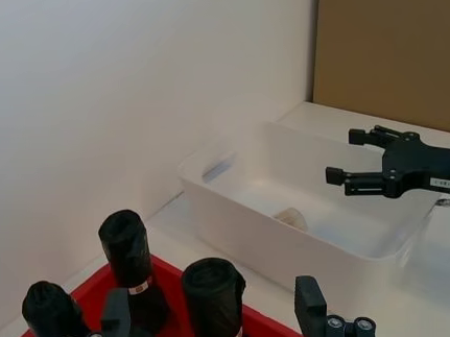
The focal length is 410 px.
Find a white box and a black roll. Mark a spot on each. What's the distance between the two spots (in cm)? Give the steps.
White box: at (259, 172), depth ≈ 68.9 cm
Black roll: at (212, 284), depth ≈ 32.9 cm
Gap in the image plane ≈ 12.3 cm
Depth gap = 68.9 − 32.9 = 36.0 cm
Straight-line distance = √(gap in the image plane² + depth gap²) = √(12.3² + 36.0²) = 38.0 cm
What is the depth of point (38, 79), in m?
0.448
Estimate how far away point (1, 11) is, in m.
0.398
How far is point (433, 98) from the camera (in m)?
0.803
